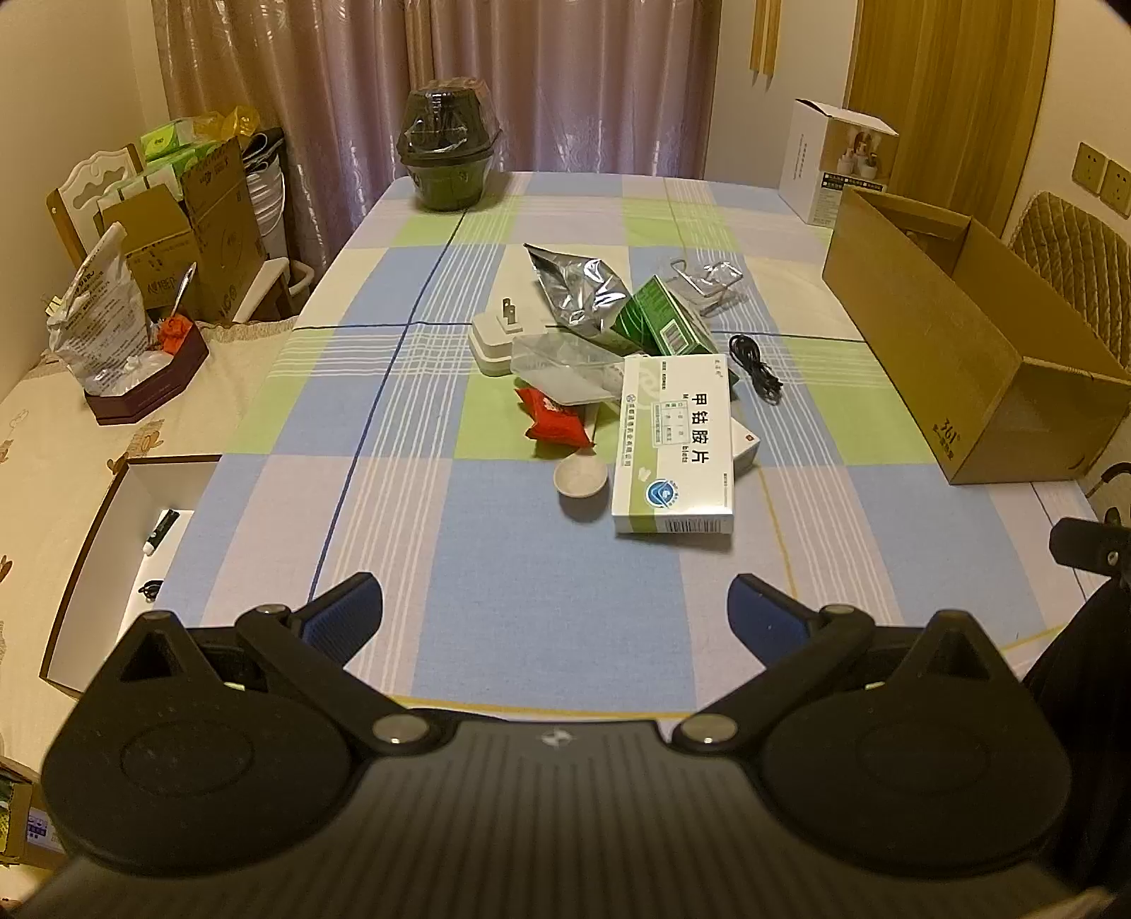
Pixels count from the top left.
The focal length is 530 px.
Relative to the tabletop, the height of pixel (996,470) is twenty-one millimetres.
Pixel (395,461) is zero millimetres above the tabletop.
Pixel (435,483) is zero millimetres above the tabletop.
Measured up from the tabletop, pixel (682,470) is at forty millimetres.
